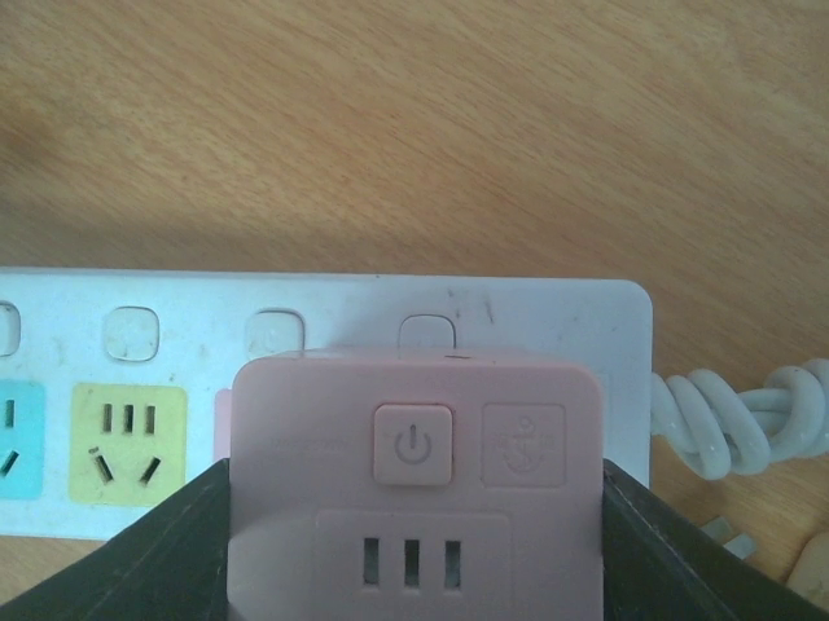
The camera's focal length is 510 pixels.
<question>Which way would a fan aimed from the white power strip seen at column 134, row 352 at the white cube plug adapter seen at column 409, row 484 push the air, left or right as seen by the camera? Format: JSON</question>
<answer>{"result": "right"}</answer>
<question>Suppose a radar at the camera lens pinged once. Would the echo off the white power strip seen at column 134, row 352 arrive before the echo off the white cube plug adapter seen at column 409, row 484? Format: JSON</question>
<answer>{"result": "no"}</answer>
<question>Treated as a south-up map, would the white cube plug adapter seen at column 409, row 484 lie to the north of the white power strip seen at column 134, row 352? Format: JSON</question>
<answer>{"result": "yes"}</answer>
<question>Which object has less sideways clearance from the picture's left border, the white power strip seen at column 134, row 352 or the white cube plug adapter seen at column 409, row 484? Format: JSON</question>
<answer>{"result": "the white power strip"}</answer>
